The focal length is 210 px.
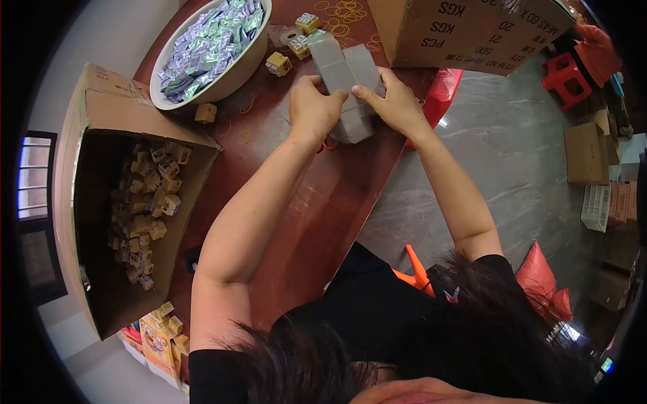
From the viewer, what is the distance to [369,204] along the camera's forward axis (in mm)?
400

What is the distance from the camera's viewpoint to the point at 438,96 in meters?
0.561

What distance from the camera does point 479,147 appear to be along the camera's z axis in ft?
3.014

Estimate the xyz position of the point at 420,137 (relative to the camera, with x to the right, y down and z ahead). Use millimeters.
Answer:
(122, -94, 278)

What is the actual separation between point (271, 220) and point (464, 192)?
0.939 ft

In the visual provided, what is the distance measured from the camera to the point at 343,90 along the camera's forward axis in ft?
0.979

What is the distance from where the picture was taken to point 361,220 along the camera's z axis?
404mm

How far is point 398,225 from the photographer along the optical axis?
1.041 m

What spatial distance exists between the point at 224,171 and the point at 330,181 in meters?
0.249

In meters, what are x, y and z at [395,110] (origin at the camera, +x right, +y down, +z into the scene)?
(0.086, -0.136, 0.281)

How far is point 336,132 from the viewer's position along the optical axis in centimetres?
36.5

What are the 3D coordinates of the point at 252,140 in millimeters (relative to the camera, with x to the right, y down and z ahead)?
(-187, -135, 418)

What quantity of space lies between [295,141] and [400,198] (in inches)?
34.41

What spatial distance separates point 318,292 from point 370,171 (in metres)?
0.276

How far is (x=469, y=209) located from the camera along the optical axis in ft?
0.932

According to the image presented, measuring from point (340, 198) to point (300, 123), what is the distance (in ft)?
0.632

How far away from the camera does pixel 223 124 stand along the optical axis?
427mm
